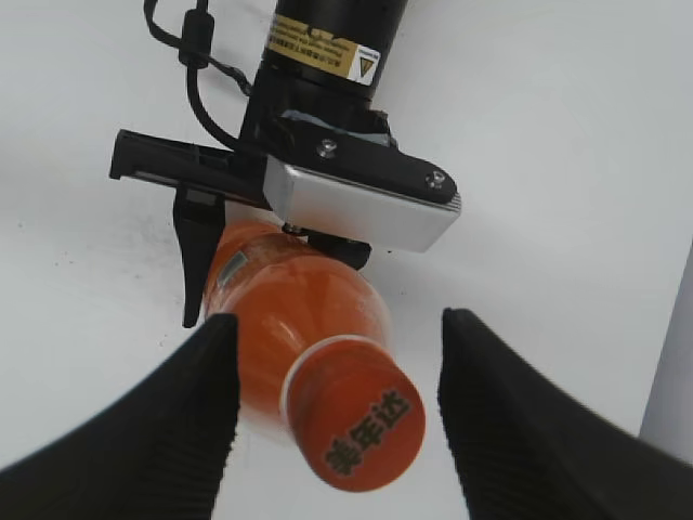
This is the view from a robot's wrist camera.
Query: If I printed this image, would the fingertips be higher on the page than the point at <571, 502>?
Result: yes
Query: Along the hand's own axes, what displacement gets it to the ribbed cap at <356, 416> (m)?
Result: right 0.002 m; down 0.006 m; back 0.014 m
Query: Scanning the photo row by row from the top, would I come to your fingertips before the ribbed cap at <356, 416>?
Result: yes
